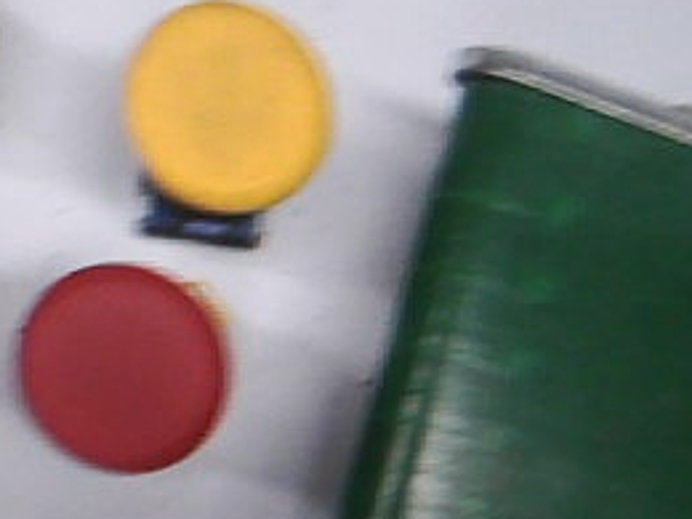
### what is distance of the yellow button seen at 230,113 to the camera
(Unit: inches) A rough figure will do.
Maybe 9in.

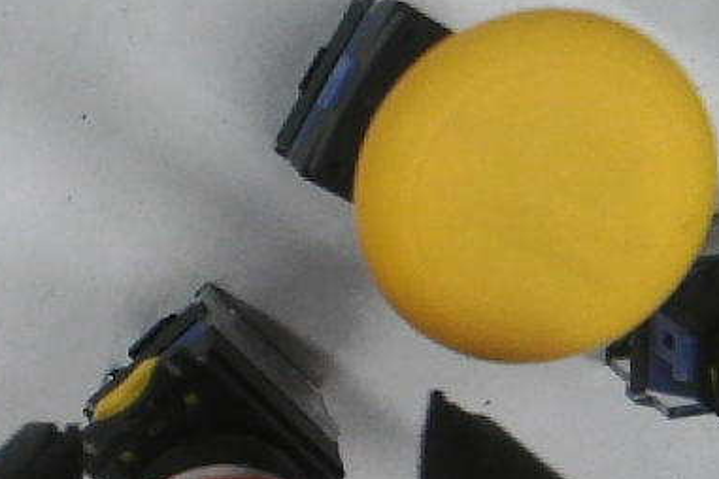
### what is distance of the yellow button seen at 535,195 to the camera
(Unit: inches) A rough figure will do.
Maybe 4in.

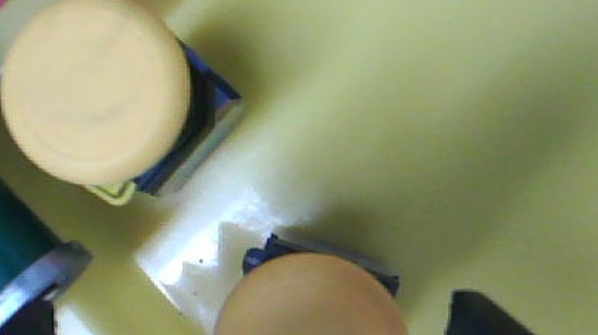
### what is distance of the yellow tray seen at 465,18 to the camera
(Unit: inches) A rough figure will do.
Maybe 8in.

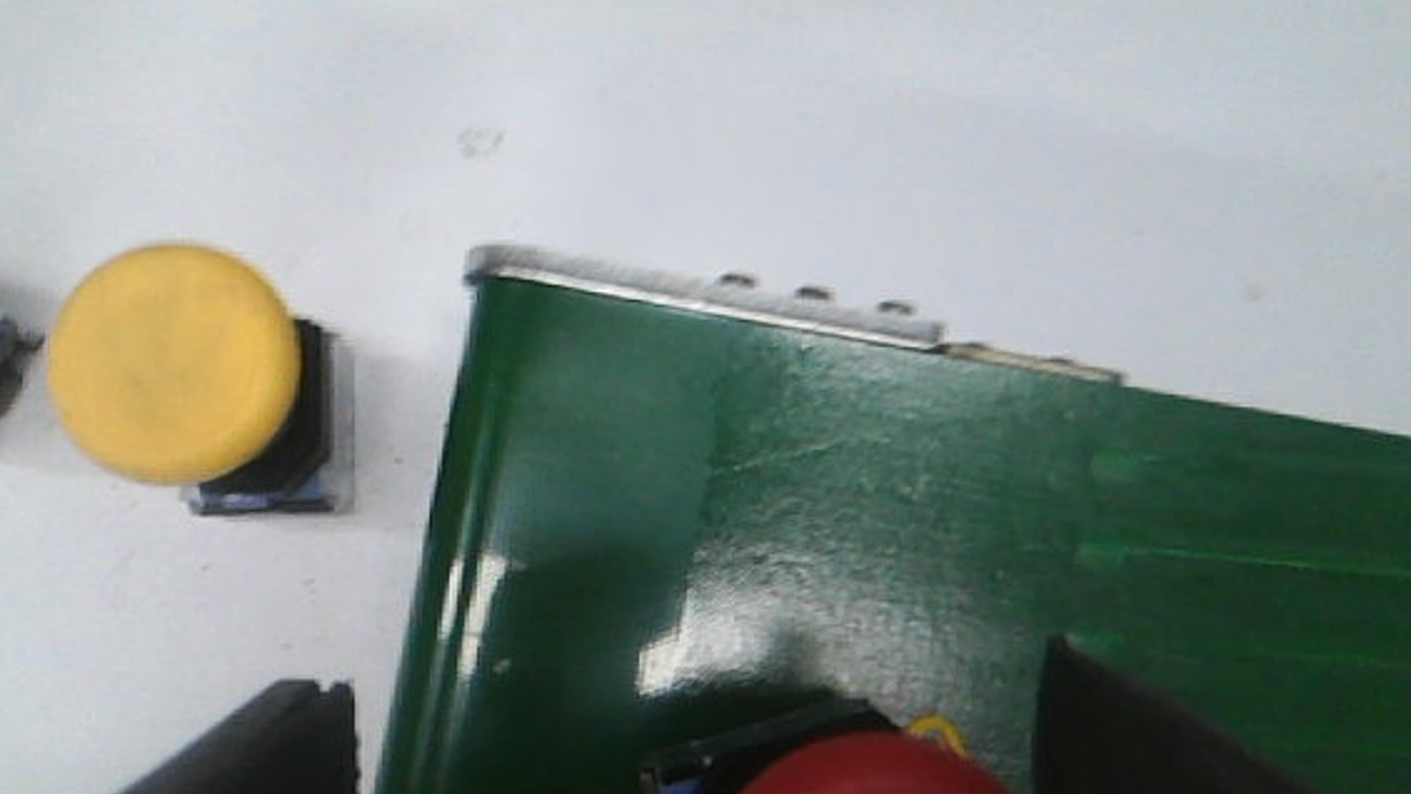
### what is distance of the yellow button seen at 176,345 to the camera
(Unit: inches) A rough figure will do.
Maybe 8in.

